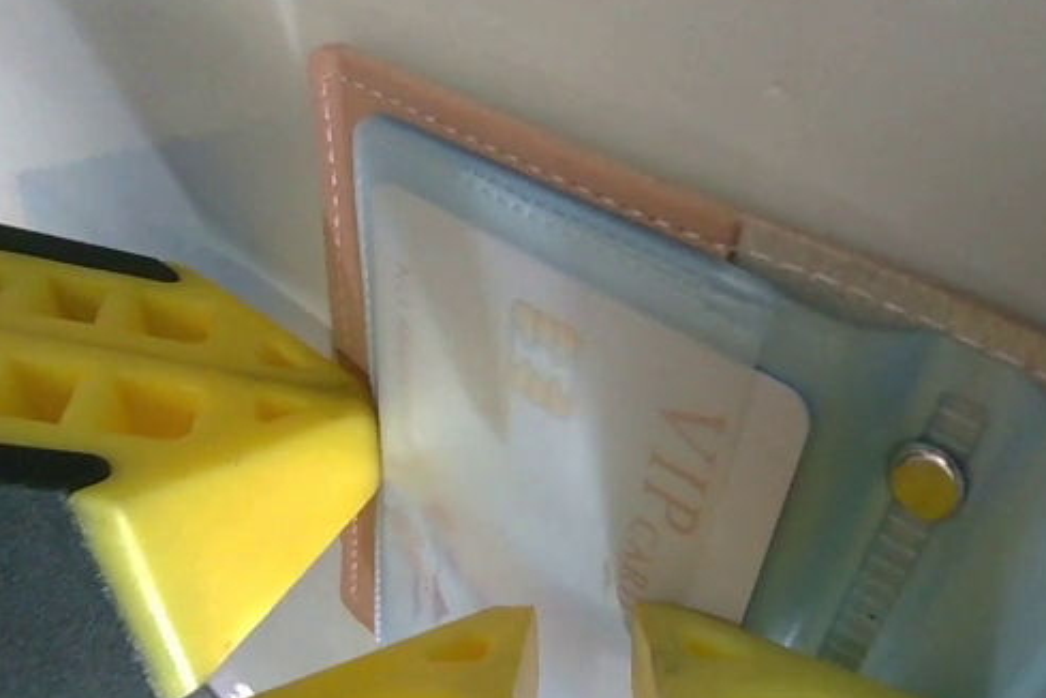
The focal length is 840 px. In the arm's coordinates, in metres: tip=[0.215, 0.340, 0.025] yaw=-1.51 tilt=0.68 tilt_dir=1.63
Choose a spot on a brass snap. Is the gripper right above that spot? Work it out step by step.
Brass snap: pixel (927, 478)
Where the gripper would land: (612, 624)
Offset right in the picture ≈ 0.030 m
Offset up in the picture ≈ 0.032 m
Picture right, in the arm's axes = (cos(yaw), sin(yaw)) = (cos(-1.51), sin(-1.51)) = (0.061, -0.998)
Picture up, in the arm's axes = (-sin(yaw), cos(yaw)) = (0.998, 0.061)
Move = offset right * picture right + offset up * picture up = 0.030 * (0.061, -0.998) + 0.032 * (0.998, 0.061) = (0.034, -0.028) m
New position = tip + move = (0.215, 0.340) + (0.034, -0.028) = (0.249, 0.312) m
Distance to move = sqrt(0.034^2 + (-0.028)^2) = 0.044 m
Lined up (within 0.02 m)? 0.044 >= 0.02, so no
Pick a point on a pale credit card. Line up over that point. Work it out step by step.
Pale credit card: pixel (623, 454)
Where the gripper would land: (612, 624)
Offset right in the picture ≈ 0.001 m
Offset up in the picture ≈ 0.023 m
Picture right, in the arm's axes = (cos(yaw), sin(yaw)) = (cos(-1.51), sin(-1.51)) = (0.061, -0.998)
Picture up, in the arm's axes = (-sin(yaw), cos(yaw)) = (0.998, 0.061)
Move = offset right * picture right + offset up * picture up = 0.001 * (0.061, -0.998) + 0.023 * (0.998, 0.061) = (0.023, 0.000) m
New position = tip + move = (0.215, 0.340) + (0.023, 0.000) = (0.238, 0.340) m
Distance to move = sqrt(0.023^2 + 0.000^2) = 0.023 m
Lined up before moving (within 0.02 m)? 0.023 >= 0.02, so no
